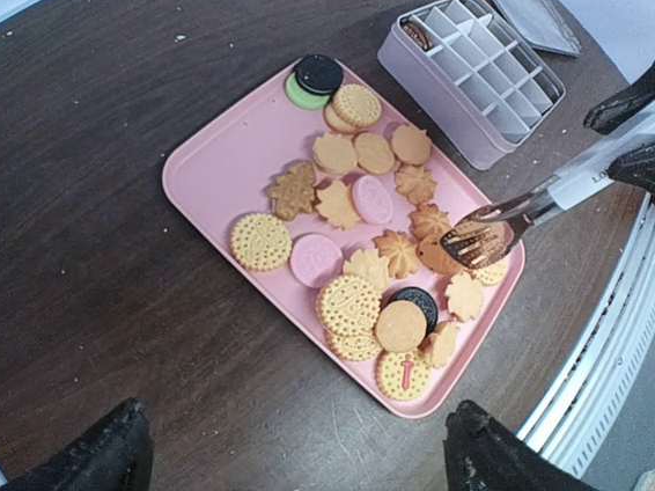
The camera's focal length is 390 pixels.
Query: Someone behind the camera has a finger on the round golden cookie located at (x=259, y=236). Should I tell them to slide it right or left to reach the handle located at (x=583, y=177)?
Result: Right
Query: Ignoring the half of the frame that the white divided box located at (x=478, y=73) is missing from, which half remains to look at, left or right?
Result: Right
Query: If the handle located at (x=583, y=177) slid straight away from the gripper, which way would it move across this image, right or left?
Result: Right
